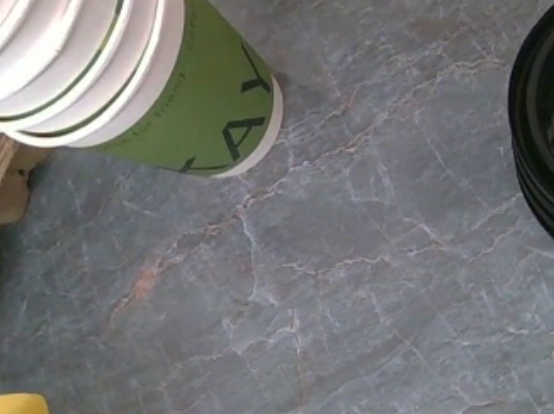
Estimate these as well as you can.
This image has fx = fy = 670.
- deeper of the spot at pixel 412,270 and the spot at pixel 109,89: the spot at pixel 412,270
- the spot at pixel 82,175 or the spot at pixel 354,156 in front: the spot at pixel 354,156
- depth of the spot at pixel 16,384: 360 mm
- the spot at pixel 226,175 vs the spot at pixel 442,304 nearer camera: the spot at pixel 442,304
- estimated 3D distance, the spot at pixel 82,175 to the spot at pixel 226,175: 95 mm
